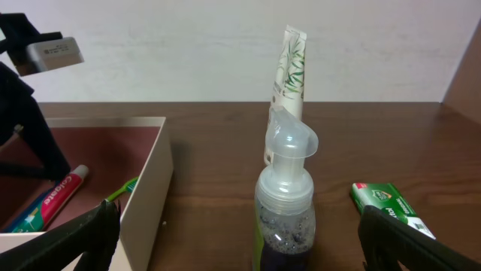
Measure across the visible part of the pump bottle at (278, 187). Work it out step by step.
Physical size: about 4.1 cm
Endpoints: (255, 187), (313, 189)
Size in the image = sqrt((313 - 255)^2 + (189 - 187)^2) = 58 px
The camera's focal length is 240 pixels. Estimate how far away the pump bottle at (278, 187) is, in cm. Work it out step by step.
Depth = focal length * physical size / size in the image = 240 * 4.1 / 58 = 17.0 cm
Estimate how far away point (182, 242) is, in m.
0.277
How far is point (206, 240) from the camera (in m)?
0.279
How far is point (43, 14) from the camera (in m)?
0.507
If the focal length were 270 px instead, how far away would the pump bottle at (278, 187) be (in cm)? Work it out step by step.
Depth = focal length * physical size / size in the image = 270 * 4.1 / 58 = 19.1 cm
